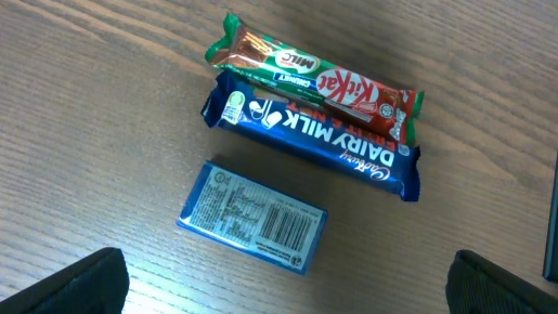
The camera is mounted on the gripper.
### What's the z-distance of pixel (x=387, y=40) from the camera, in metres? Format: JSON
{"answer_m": 0.250}

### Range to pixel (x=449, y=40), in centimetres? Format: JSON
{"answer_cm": 25.8}

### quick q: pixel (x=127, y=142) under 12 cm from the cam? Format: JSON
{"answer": false}

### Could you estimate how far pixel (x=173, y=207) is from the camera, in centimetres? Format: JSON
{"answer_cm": 21.3}

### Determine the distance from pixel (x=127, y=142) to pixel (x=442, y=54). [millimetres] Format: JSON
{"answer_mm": 227}

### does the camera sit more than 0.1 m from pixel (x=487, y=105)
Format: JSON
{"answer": true}

